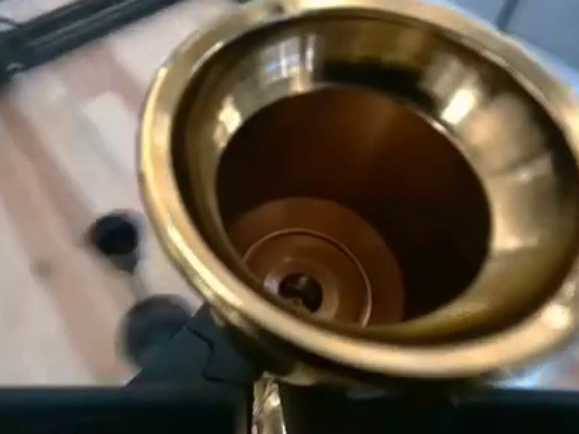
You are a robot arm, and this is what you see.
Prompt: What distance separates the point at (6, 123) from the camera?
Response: 0.531 m

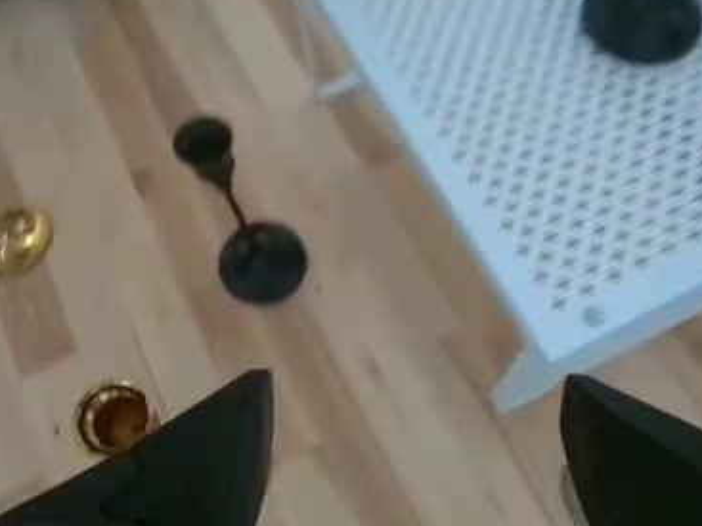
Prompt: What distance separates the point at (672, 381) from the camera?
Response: 0.433 m

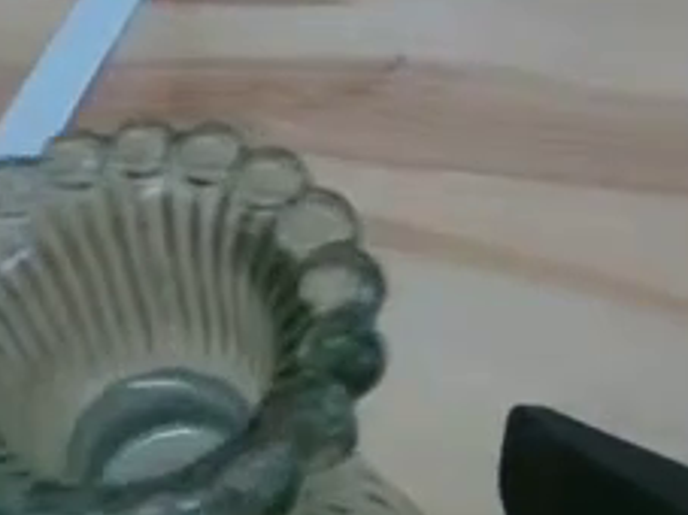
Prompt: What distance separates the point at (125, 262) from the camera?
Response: 0.085 m

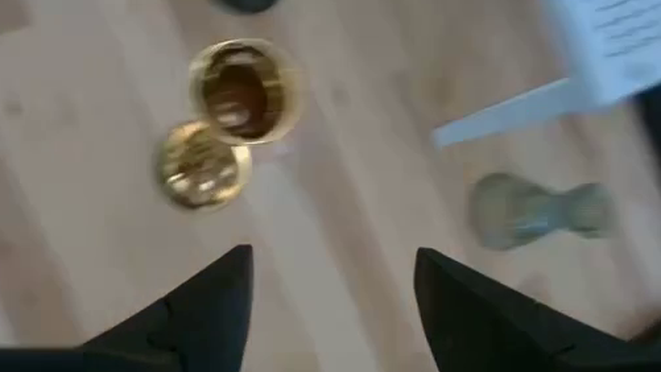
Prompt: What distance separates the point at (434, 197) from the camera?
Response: 0.375 m

